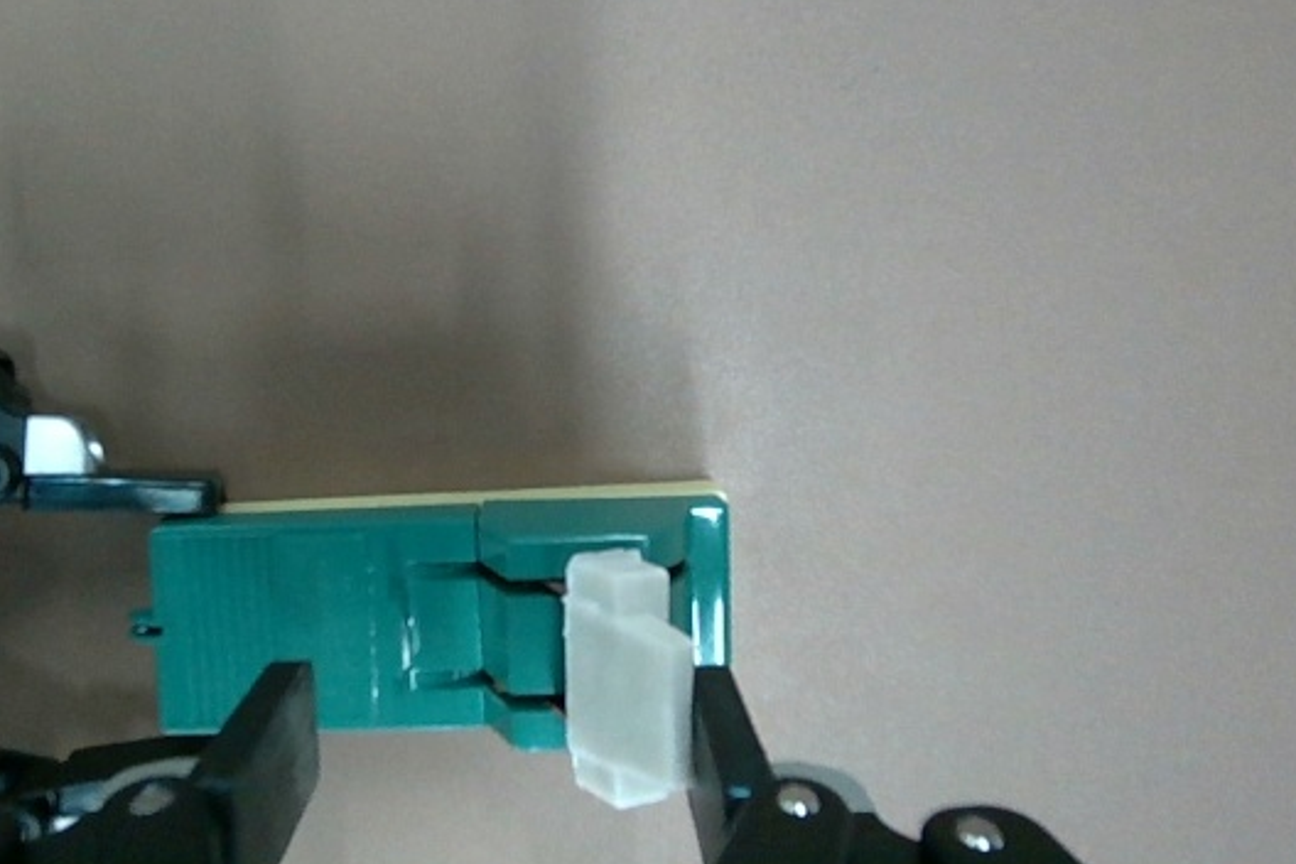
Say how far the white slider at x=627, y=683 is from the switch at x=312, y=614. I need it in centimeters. Straight line: 7.1 centimeters.
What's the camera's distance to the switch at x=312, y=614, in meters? About 0.191 meters from the camera.
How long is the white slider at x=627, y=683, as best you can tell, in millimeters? Approximately 42 millimeters.
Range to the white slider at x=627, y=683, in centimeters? It's 15.2 centimeters away.
